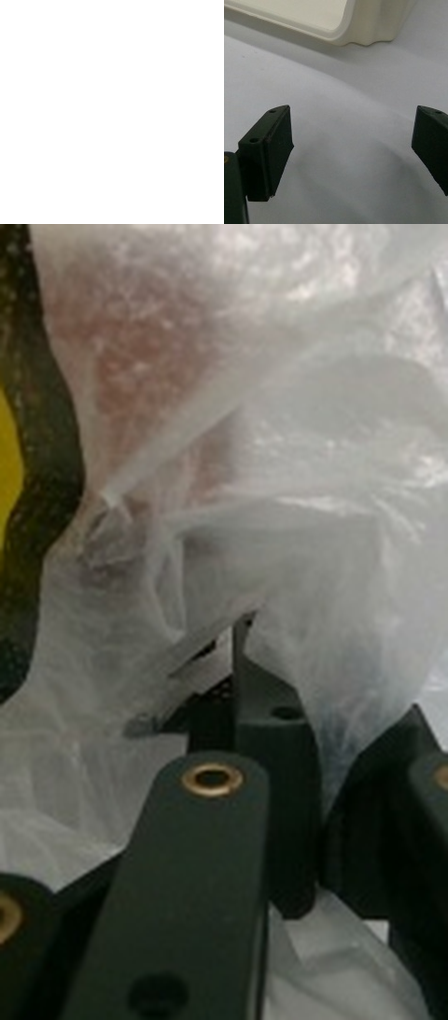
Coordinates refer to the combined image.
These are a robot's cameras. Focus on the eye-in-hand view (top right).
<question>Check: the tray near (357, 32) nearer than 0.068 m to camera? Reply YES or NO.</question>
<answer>NO</answer>
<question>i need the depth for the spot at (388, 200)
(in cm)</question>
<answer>9.9 cm</answer>
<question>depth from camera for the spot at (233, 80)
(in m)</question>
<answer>0.141 m</answer>
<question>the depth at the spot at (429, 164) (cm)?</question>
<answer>8.2 cm</answer>
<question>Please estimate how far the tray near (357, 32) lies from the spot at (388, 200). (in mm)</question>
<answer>113 mm</answer>
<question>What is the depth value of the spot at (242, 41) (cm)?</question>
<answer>16.4 cm</answer>
